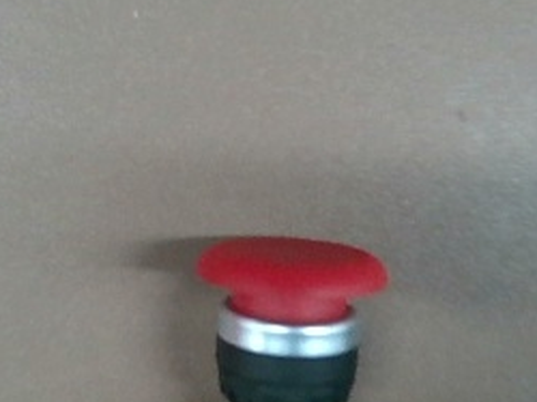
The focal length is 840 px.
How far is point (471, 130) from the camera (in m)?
0.190
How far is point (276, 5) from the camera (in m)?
0.182
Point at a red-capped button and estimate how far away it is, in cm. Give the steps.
Location: (295, 282)
Edge pixels: (207, 281), (387, 281)
Apparent size = 387 - 207 = 180 px
Real size ≈ 3.6 cm
Distance from the camera = focal length × real size / apparent size = 840 × 3.6 / 180 = 16.8 cm
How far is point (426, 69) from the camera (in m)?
0.187
